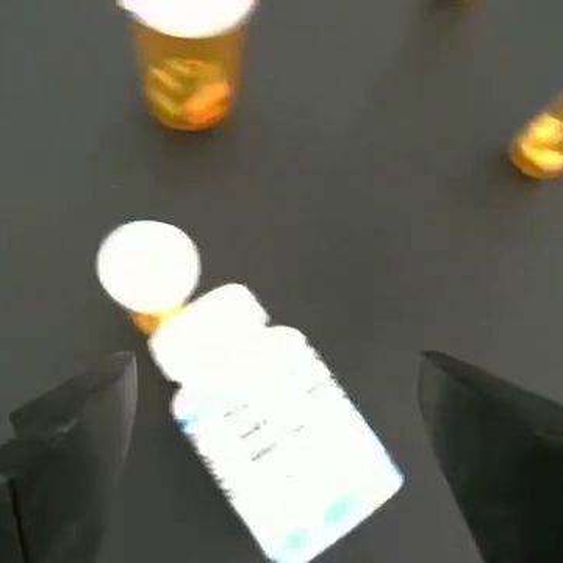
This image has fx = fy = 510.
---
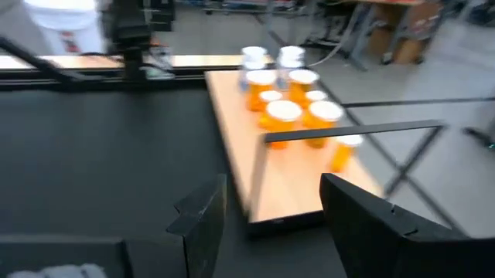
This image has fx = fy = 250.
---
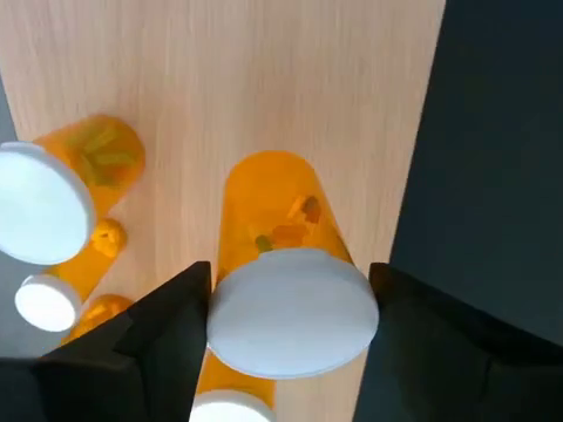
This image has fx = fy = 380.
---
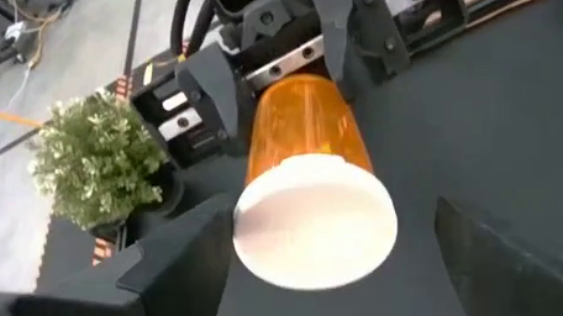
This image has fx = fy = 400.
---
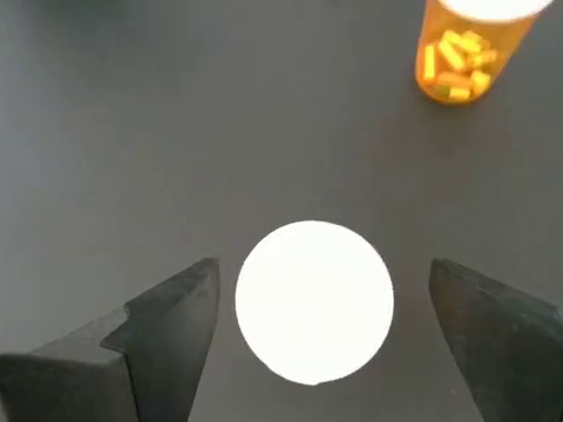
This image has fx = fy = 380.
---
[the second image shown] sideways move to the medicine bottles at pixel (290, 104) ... 5 centimetres right
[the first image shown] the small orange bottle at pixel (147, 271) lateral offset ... 3 centimetres left
